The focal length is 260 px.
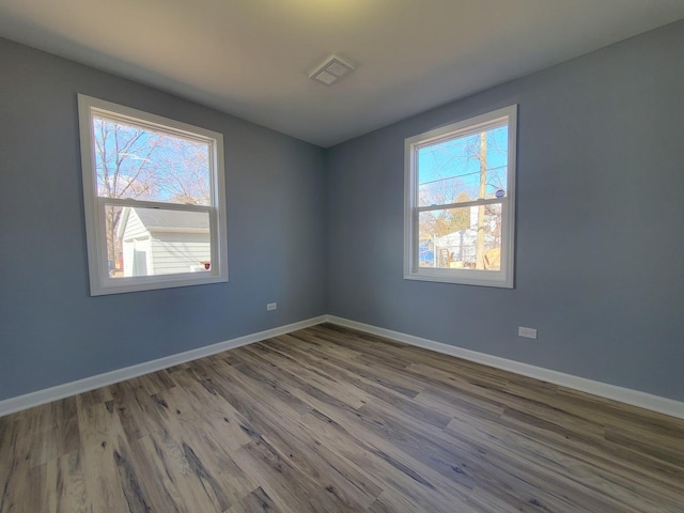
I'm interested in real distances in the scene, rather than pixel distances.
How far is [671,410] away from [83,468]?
3.77 metres

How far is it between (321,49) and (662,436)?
355 cm

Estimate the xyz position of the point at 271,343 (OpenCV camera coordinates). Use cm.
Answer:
(-88, 110, 325)

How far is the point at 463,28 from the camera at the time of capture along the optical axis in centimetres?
183

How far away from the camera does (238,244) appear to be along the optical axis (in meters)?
3.18

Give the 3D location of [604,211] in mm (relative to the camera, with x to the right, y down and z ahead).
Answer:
(2081, -360, 2047)

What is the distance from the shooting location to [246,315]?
10.7 ft

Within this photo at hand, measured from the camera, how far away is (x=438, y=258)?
119 inches

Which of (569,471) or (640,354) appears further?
(640,354)

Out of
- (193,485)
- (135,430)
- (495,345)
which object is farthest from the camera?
(495,345)

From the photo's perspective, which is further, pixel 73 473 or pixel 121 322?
pixel 121 322

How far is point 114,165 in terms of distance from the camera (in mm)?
2354

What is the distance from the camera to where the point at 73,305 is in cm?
214

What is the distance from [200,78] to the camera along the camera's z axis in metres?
2.37

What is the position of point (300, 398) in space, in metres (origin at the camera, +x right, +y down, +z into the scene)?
(-0.33, 1.14, 2.08)

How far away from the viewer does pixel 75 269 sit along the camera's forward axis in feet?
7.05

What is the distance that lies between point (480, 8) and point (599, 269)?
2118mm

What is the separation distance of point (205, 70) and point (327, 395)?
297 cm

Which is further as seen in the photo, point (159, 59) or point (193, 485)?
point (159, 59)

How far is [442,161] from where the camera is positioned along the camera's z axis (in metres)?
2.97

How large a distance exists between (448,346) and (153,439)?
2.68m

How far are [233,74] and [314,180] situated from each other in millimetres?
1845

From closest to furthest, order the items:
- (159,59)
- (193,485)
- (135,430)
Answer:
(193,485), (135,430), (159,59)
